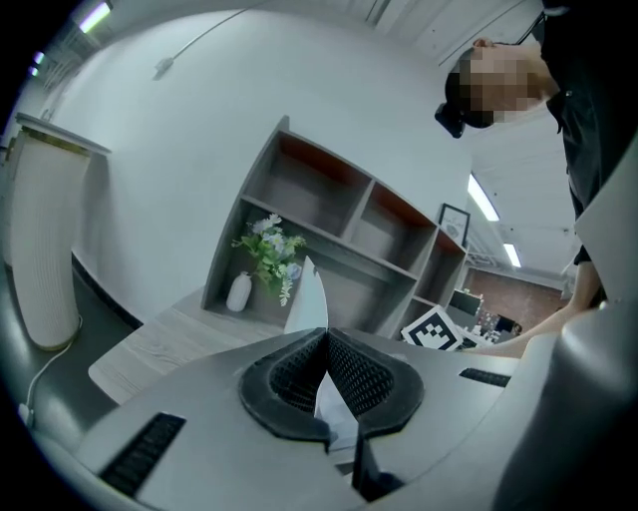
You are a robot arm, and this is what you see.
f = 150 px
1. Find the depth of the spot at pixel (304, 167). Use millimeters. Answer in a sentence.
The spot at pixel (304, 167) is at a depth of 475 millimeters.
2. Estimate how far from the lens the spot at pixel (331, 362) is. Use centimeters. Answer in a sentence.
The spot at pixel (331, 362) is at a depth of 9.4 centimeters.
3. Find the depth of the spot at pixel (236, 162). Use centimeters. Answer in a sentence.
The spot at pixel (236, 162) is at a depth of 42.8 centimeters.
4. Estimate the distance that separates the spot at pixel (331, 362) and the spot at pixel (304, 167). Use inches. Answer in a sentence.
Measured point to point, the spot at pixel (331, 362) and the spot at pixel (304, 167) are 21.3 inches apart.
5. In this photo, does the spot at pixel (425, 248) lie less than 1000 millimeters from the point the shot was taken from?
yep
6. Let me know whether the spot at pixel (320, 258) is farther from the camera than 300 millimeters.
yep
